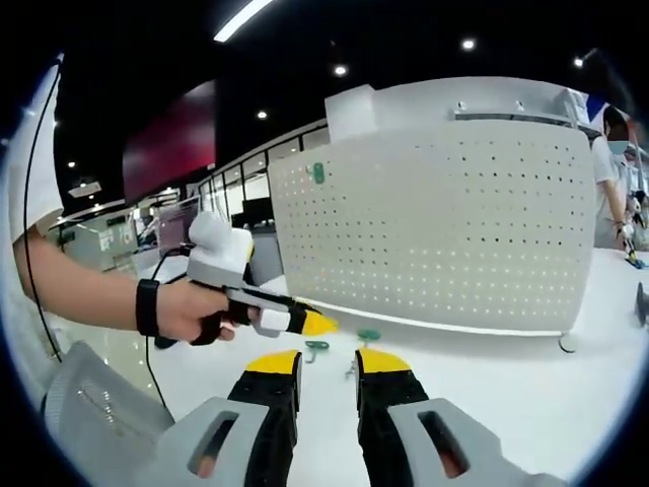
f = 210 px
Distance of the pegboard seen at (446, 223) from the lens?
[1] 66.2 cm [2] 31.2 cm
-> [2]
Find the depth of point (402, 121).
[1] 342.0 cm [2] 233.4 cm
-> [2]
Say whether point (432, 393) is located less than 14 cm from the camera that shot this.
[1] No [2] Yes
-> [1]
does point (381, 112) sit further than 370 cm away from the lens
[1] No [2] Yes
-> [1]
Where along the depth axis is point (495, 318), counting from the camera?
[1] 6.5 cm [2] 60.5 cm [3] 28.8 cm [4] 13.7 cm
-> [3]
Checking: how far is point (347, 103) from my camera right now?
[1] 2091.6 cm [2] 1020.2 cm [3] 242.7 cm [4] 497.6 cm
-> [3]
